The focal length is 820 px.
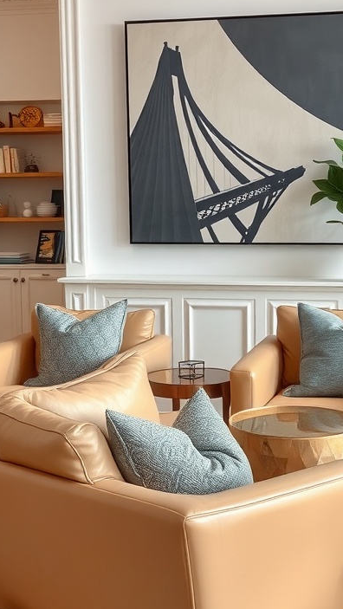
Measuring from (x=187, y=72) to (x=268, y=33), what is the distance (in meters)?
0.50

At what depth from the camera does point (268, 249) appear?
4.76 m

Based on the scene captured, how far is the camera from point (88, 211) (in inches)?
196

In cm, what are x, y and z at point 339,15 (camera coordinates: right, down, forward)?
(92, -158, 447)

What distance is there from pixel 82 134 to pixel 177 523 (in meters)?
3.62

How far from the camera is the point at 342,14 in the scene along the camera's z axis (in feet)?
14.6

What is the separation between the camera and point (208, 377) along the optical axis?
147 inches

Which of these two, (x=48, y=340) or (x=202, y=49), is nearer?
(x=48, y=340)

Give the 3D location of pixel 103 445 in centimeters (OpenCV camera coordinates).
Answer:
(-16, 33, 192)

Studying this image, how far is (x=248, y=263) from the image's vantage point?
4804mm

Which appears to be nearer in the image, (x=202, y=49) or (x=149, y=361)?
(x=149, y=361)

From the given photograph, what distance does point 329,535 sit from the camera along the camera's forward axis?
1.91 m

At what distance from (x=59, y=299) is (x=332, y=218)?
249 cm

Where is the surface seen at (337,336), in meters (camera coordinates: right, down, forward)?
(0.71, 0.14, 3.52)

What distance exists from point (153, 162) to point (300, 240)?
97 cm

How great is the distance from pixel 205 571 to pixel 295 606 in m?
0.35

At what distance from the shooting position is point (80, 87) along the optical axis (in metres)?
4.86

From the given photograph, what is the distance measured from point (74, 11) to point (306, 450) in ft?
11.1

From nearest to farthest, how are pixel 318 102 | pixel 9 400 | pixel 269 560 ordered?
1. pixel 269 560
2. pixel 9 400
3. pixel 318 102

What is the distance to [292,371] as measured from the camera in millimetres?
3825

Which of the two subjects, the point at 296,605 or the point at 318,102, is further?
the point at 318,102

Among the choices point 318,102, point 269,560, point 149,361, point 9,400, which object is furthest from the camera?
point 318,102

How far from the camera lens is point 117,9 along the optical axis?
15.7 feet
